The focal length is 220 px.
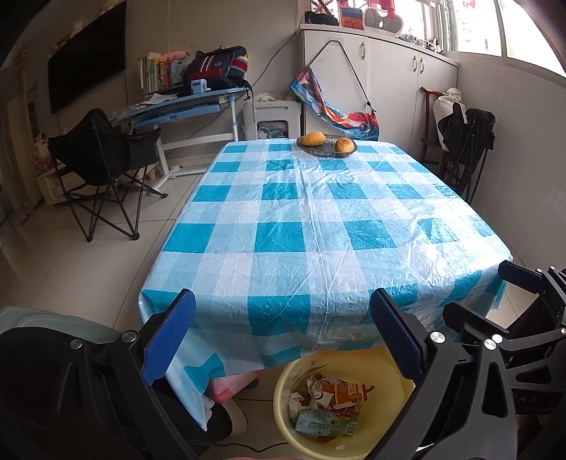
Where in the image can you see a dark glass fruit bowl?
[327,146]

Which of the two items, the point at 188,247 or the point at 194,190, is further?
the point at 194,190

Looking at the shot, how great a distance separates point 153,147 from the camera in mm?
930

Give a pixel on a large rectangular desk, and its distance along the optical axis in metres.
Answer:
(318, 219), 0.272 metres

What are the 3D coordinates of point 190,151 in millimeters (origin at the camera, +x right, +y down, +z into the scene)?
(-725, -621, 1552)

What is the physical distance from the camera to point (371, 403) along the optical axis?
0.313 meters

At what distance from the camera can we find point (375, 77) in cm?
102.6

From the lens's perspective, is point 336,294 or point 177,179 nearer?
point 336,294

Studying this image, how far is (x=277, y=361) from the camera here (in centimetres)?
25.6

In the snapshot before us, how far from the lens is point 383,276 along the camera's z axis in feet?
0.625

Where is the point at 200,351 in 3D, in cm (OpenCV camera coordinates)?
(-9.3, 13.8, 20.9)

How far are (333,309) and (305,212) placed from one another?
0.143 meters

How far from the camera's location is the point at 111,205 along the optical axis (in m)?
1.184

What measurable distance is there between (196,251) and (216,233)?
3.5 cm

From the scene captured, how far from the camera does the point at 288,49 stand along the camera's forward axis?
3.593ft

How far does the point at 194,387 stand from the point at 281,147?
0.511 metres

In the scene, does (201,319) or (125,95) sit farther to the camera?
(125,95)

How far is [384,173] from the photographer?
15.28 inches

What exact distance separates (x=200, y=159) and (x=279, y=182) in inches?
57.66
